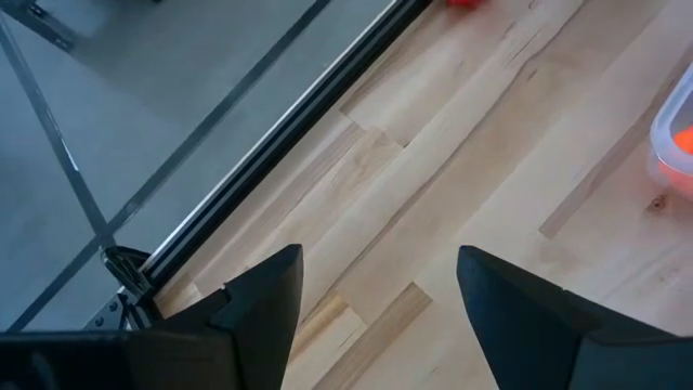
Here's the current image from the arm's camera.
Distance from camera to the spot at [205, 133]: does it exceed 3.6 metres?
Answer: no
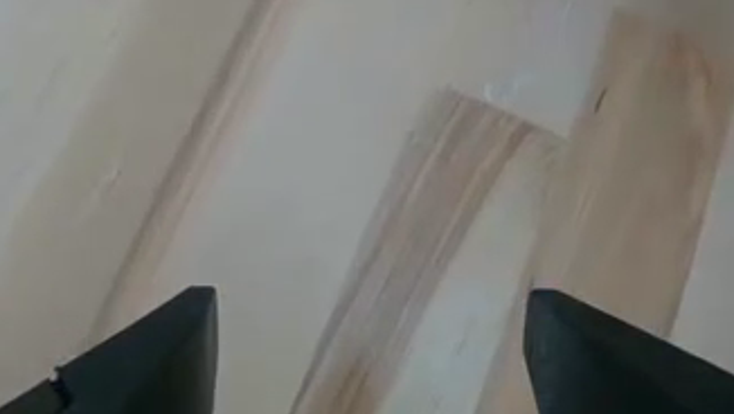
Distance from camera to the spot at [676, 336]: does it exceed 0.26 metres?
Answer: no
